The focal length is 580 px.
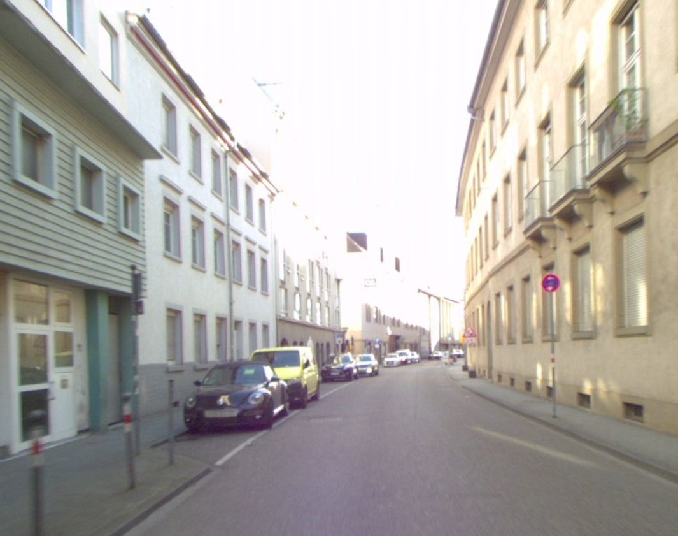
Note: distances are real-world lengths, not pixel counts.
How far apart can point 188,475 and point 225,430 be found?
347 cm

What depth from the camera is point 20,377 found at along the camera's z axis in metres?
10.0

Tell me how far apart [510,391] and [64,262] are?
1667cm

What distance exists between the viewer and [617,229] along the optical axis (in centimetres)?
1173

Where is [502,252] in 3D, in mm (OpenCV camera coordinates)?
(6788, -546, 24008)

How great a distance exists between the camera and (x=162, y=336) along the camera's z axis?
1574cm

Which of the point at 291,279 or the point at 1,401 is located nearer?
the point at 1,401

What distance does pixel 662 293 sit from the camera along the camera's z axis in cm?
973

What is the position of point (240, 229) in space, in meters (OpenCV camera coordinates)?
(-3.93, -1.41, 24.27)

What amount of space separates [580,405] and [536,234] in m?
5.18

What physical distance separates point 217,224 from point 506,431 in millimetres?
12341

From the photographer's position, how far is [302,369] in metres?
17.2

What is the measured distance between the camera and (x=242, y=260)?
24077mm

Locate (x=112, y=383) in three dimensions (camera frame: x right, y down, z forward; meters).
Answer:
(-5.20, 2.71, 13.32)

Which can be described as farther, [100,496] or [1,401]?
[1,401]

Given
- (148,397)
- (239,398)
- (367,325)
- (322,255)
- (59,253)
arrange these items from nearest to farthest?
1. (59,253)
2. (239,398)
3. (148,397)
4. (322,255)
5. (367,325)

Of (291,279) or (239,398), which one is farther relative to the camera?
(291,279)

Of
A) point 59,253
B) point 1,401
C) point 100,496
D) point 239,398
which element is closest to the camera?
point 100,496

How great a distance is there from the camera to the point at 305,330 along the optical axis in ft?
118

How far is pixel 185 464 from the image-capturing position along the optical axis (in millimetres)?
9140

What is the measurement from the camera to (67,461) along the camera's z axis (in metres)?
9.47

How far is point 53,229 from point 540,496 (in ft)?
29.6

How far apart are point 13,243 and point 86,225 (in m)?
2.51
